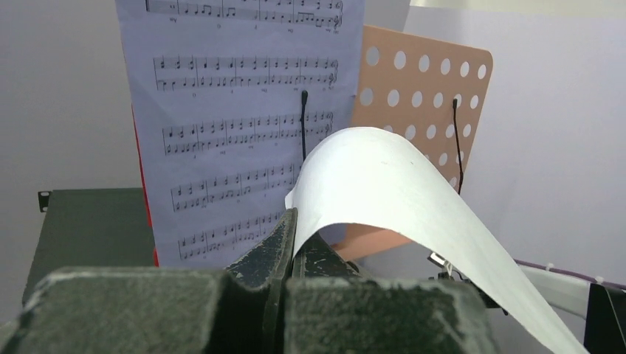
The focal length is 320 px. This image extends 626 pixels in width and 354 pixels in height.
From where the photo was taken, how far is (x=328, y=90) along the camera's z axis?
1.044 ft

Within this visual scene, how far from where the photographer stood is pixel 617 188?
0.647 m

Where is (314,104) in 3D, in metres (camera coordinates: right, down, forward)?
(0.003, -0.074, 0.317)

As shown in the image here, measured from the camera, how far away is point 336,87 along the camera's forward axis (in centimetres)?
32.1

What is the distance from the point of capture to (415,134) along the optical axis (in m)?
0.421

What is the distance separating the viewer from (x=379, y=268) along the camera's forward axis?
1143mm

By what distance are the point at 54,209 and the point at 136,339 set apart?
662 millimetres

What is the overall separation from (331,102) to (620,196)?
2.287 feet

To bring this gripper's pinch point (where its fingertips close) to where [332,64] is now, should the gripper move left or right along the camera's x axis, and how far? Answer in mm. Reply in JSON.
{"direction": "right", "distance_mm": 26}

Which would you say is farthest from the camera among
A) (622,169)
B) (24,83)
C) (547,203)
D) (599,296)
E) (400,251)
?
(400,251)

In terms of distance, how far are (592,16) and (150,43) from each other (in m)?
0.868

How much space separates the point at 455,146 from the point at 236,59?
1.178 feet

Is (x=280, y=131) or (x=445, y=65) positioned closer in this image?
(x=280, y=131)

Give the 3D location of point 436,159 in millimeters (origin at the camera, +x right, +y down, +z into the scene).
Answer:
(183, -28, 466)

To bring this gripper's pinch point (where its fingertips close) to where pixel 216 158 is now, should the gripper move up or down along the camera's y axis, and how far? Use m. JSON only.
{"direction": "up", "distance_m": 0.036}

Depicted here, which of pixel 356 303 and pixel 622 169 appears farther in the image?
pixel 622 169

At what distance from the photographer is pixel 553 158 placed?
2.378 ft

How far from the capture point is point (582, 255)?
27.30 inches

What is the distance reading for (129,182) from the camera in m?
0.681

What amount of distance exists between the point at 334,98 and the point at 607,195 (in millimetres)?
692

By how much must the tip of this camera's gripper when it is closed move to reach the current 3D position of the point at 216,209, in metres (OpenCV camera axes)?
(-0.083, 0.011, 0.149)

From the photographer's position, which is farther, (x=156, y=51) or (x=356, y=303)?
(x=156, y=51)

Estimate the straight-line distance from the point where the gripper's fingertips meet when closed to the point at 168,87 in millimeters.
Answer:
160

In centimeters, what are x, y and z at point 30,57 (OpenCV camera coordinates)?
(-46.9, -20.3, 52.5)

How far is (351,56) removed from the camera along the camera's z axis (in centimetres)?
31.5

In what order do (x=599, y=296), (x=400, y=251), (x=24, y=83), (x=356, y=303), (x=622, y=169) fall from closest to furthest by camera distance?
(x=356, y=303)
(x=599, y=296)
(x=24, y=83)
(x=622, y=169)
(x=400, y=251)

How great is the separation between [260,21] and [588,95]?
2.485 feet
